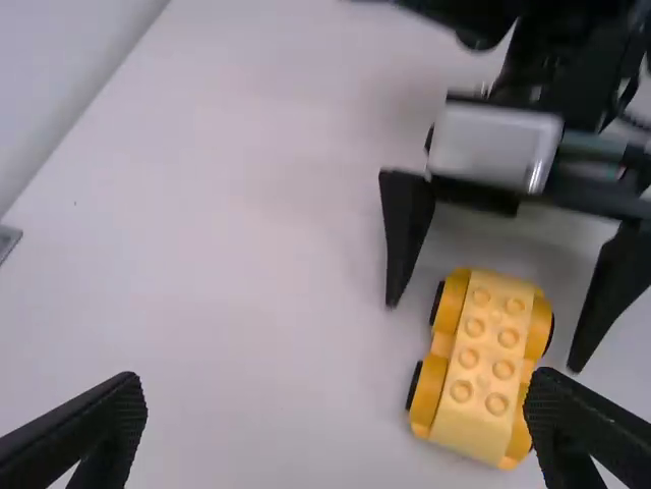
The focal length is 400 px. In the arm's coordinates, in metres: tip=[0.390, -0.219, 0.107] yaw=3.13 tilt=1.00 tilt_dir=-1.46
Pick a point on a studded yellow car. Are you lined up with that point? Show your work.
Studded yellow car: pixel (483, 365)
Spot straight below the gripper: (384, 441)
Error right in the image ≈ 0.052 m
Error up in the image ≈ 0.028 m
Image right, in the arm's axes = (cos(yaw), sin(yaw)) = (cos(3.13), sin(3.13)) = (-1.000, 0.012)
Image up, in the arm's axes = (-sin(yaw), cos(yaw)) = (-0.012, -1.000)
Move = error right · image right + error up · image up = 0.052 · (-1.000, 0.012) + 0.028 · (-0.012, -1.000) = (-0.052, -0.027) m
New position = tip + move = (0.390, -0.219) + (-0.052, -0.027) = (0.338, -0.246) m
Distance to move = √((-0.052)² + (-0.027)²) = 0.059 m
Lined up (within 0.02 m)? 0.059 ≥ 0.02, so no
